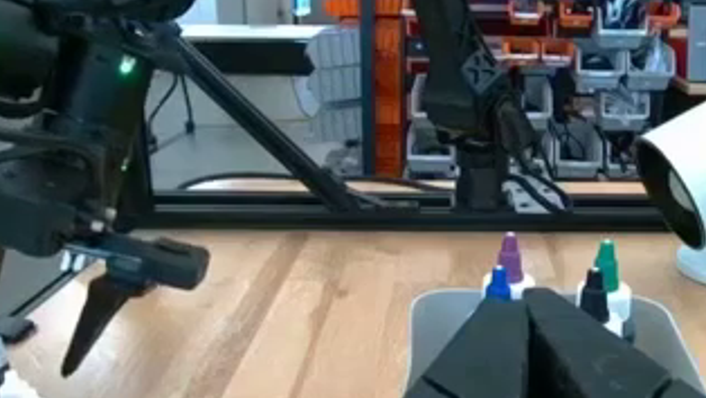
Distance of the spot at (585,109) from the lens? approx. 228.7 cm
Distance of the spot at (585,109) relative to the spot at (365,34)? approx. 80.5 cm
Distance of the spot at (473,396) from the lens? approx. 7.0 cm
